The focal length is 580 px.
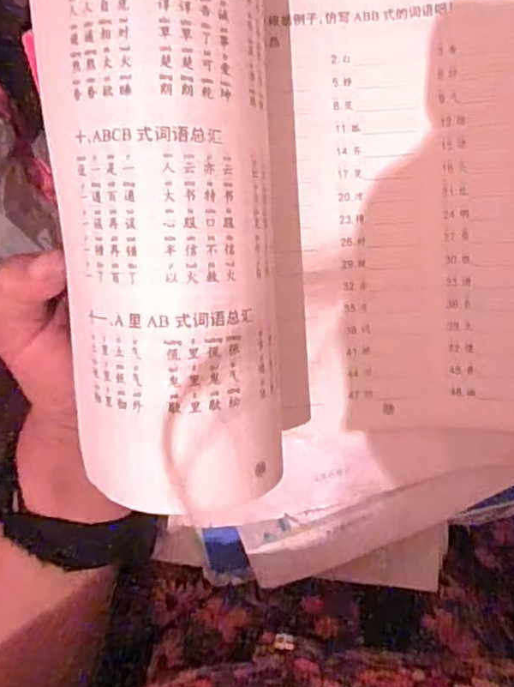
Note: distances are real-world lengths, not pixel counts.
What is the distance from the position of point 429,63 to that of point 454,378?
0.156 meters

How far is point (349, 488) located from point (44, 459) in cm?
15.1

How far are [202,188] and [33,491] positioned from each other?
185 mm

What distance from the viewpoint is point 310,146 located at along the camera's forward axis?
27.4cm

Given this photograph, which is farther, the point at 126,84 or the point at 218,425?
the point at 218,425

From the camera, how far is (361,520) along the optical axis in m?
0.325

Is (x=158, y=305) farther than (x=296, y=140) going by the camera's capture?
No

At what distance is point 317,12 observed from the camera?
0.258 meters

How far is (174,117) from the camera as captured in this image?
204mm

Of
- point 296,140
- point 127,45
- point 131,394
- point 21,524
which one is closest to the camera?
point 127,45

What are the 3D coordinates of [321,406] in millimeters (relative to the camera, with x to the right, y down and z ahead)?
(34, 31, 303)

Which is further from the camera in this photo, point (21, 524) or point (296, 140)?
point (21, 524)

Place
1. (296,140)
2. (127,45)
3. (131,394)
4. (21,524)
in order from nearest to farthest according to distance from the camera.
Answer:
(127,45) → (131,394) → (296,140) → (21,524)

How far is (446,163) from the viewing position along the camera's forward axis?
0.858ft

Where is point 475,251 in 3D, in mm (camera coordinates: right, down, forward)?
(107, -45, 267)

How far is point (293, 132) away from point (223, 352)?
0.120 meters

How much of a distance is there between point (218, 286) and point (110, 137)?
66 mm

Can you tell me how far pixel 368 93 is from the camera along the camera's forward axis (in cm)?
26.4

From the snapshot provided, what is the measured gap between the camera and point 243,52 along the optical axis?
21.3cm

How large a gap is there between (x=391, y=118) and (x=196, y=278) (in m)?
0.130

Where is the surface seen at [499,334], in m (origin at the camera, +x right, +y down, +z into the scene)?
(0.119, -0.004, 0.273)

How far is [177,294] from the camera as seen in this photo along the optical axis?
218mm

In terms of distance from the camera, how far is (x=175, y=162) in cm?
20.8
